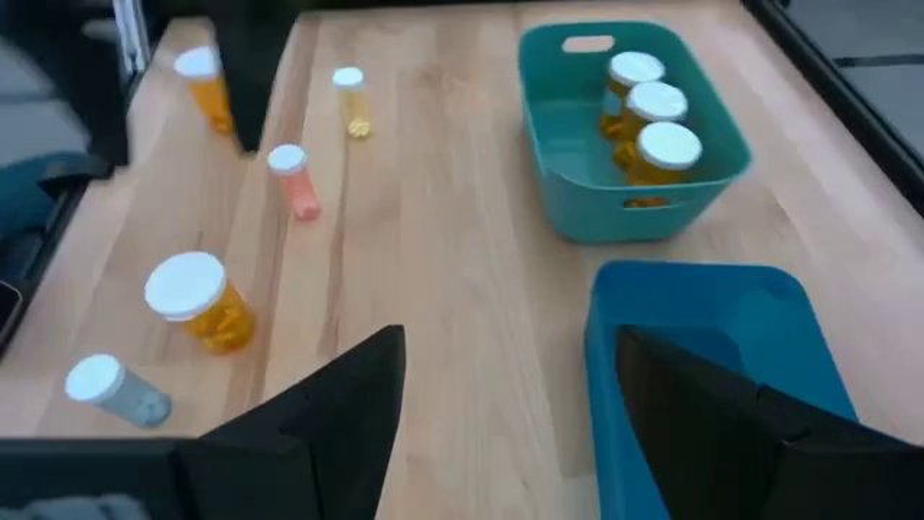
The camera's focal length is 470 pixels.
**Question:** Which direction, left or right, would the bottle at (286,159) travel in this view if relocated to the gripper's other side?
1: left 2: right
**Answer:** 2

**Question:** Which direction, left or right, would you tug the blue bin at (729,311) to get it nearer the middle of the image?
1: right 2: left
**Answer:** 2

